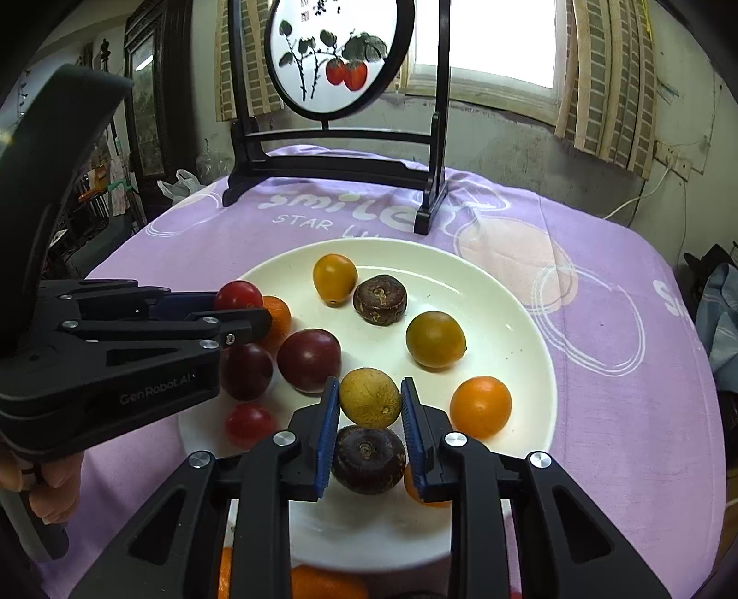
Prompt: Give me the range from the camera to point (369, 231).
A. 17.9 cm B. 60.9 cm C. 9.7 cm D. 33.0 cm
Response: D

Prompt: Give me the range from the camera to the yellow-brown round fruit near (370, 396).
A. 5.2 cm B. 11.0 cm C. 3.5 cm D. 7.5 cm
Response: B

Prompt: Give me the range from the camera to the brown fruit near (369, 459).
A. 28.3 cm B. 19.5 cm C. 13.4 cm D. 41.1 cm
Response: C

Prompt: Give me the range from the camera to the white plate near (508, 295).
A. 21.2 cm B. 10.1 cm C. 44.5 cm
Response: A

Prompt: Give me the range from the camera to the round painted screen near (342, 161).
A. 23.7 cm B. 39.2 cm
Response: B

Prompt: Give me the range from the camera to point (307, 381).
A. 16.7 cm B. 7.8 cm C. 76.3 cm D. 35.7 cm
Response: A

